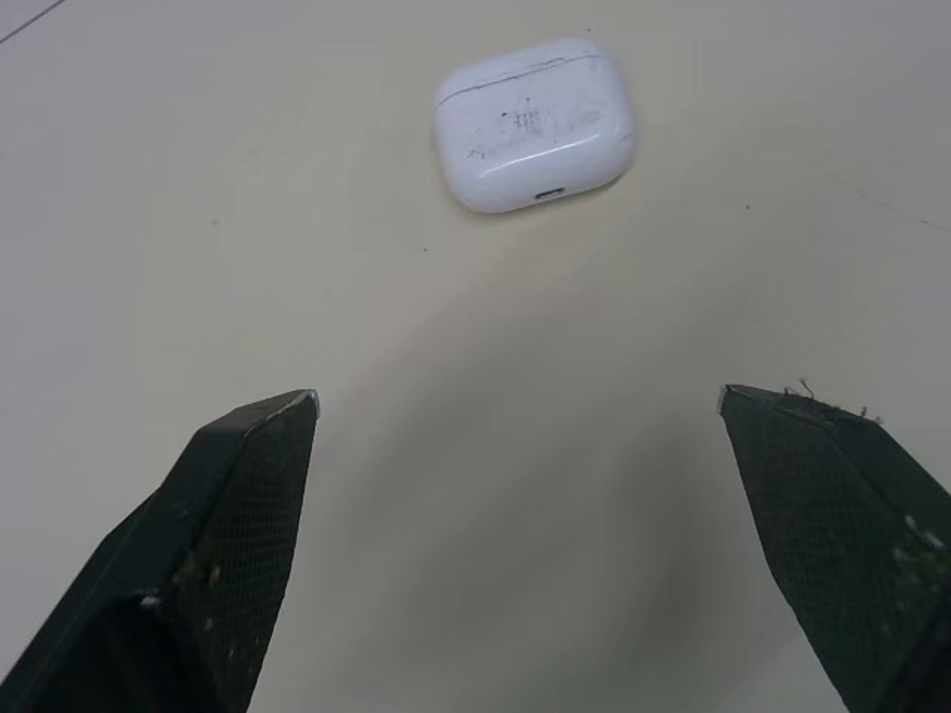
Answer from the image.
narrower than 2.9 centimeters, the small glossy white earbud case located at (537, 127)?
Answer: no
